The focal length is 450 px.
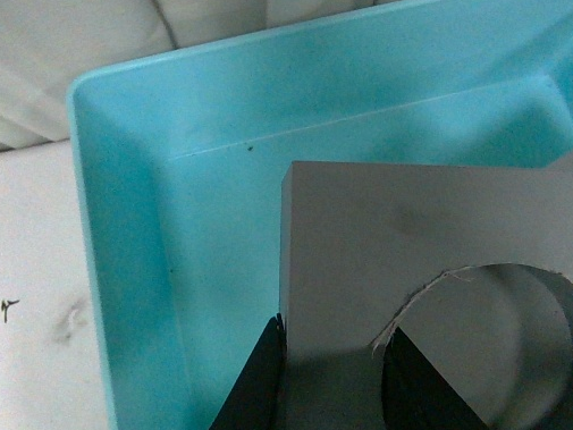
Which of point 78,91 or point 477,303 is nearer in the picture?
point 477,303

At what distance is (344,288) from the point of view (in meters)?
0.092

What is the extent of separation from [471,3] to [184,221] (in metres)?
0.210

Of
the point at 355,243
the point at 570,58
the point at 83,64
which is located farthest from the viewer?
the point at 570,58

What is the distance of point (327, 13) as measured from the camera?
0.235 m

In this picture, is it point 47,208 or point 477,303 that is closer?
point 477,303

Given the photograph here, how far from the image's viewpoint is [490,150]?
320mm

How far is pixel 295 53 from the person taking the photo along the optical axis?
0.242 meters

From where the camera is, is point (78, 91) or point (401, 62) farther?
point (401, 62)

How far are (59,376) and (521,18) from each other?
1.159ft

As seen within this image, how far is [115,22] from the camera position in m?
0.206

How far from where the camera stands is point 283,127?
1.029 feet

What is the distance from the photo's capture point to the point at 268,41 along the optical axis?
0.228 metres

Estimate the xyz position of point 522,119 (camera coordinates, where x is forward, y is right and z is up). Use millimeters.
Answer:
(327, 169, 68)

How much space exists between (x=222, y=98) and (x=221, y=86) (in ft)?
0.036

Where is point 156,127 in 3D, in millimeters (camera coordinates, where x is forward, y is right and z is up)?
(273, -79, 53)

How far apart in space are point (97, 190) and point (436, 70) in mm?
218

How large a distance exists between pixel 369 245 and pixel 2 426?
0.970 ft

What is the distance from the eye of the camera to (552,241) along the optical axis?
0.096 m

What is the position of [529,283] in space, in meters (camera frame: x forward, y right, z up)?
(0.109, 0.058, -0.016)

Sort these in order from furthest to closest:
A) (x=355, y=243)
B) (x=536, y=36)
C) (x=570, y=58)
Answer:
(x=570, y=58) > (x=536, y=36) > (x=355, y=243)

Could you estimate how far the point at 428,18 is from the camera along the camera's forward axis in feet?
0.790

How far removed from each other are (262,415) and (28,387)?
0.278 metres
